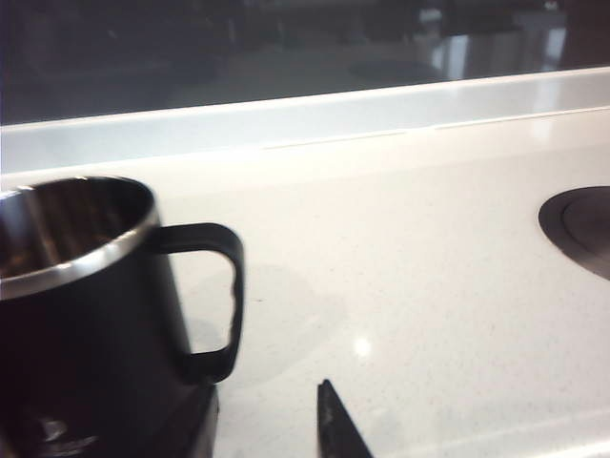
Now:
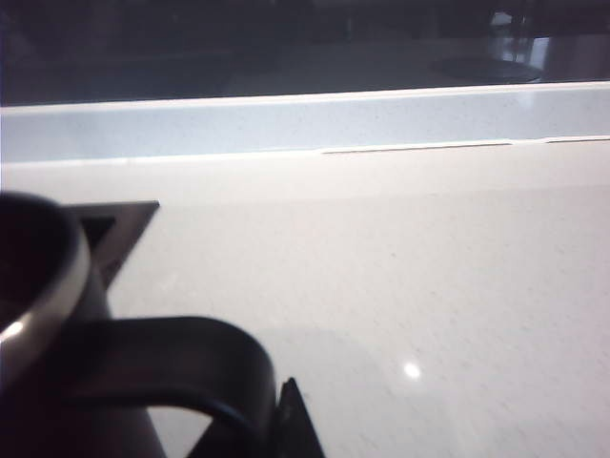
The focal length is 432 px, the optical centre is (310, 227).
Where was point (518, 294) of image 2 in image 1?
[402, 232]
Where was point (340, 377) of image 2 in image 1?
[280, 289]
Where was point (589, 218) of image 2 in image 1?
[461, 180]
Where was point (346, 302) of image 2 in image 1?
[284, 248]
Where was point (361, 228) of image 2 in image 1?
[296, 201]
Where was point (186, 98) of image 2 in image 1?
[144, 110]
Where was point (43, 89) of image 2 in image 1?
[17, 109]
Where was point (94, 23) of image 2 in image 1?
[61, 51]
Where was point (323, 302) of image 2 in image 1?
[268, 250]
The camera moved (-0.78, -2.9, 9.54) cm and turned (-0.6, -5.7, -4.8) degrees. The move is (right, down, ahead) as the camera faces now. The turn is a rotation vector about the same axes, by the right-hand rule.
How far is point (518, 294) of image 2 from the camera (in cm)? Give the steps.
Same point in image 1: (402, 232)
Lens distortion: small
Without the rotation = (402, 232) rotated by (0.6, 5.7, 4.8) degrees = (447, 237)
Parallax in x = 447 - 518 = -71 px
Pixels from centre = 447 - 310 = 137 px
Depth = (focal length * move right - pixels from centre * move ahead) / parallax = (432 * (-0.78) - 137 * 9.54) / (-71) = (-336.96 - 1306.98) / (-71) = -1643.94 / (-71) = 23.2 cm
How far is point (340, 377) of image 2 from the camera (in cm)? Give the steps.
Same point in image 1: (280, 289)
Lens distortion: small
Without the rotation = (280, 289) rotated by (0.6, 5.7, 4.8) degrees = (318, 283)
Parallax in y = 283 - 377 = -94 px
Pixels from centre = 283 - 227 = 56 px
Depth = (focal length * move down - pixels from centre * move ahead) / parallax = (432 * (-2.9) - 56 * 9.54) / (-94) = (-1252.8 - 534.24) / (-94) = -1787.04 / (-94) = 19.0 cm
